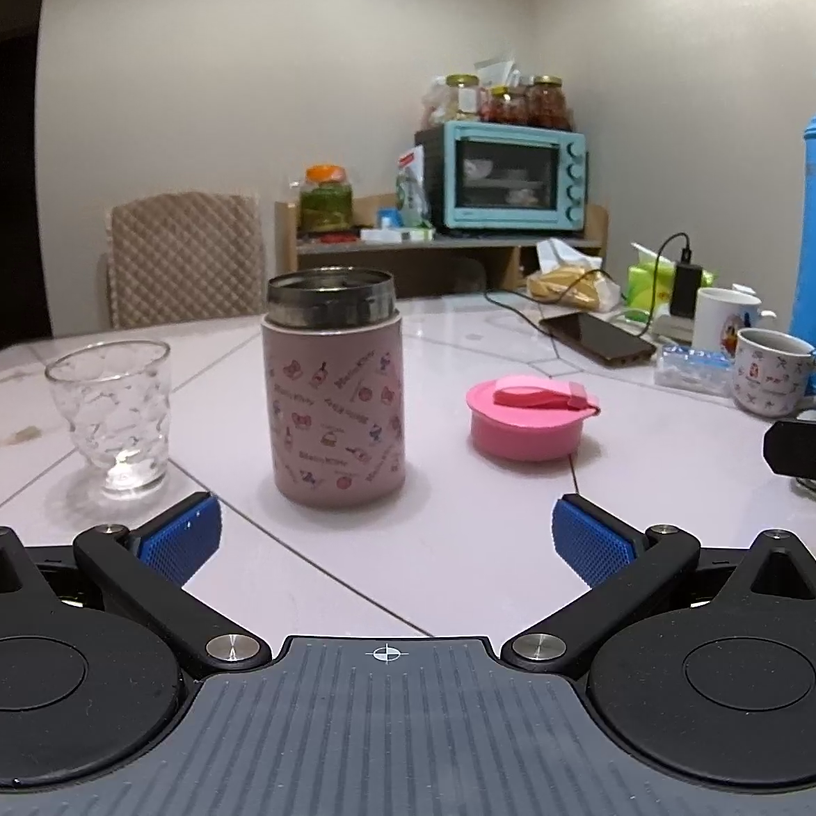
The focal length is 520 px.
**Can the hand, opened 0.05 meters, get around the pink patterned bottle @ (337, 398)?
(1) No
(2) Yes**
(1) No

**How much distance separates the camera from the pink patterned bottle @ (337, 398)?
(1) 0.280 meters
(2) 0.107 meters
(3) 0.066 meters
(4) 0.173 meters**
(1) 0.280 meters

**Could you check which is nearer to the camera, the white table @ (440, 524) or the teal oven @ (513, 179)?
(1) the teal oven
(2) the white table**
(2) the white table

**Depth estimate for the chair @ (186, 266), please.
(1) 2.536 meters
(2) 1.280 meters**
(2) 1.280 meters

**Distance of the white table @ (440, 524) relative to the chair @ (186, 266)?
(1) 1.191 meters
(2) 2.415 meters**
(1) 1.191 meters

